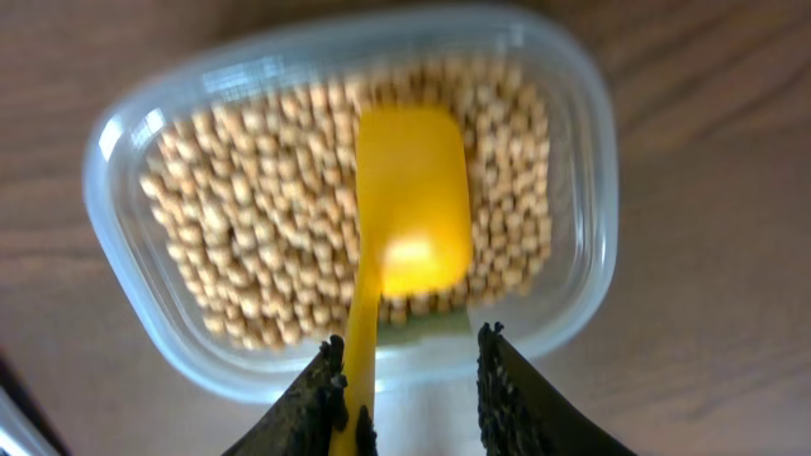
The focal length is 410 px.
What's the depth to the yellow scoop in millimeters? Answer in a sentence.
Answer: The yellow scoop appears at a camera distance of 123 millimeters.
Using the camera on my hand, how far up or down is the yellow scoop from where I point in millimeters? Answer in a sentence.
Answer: From the hand camera's perspective, the yellow scoop is offset from the gripper centerline by 34 millimeters up.
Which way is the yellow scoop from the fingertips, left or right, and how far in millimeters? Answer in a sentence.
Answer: I need to move sideways to line up with the yellow scoop, and the move is 3 millimeters to the right.
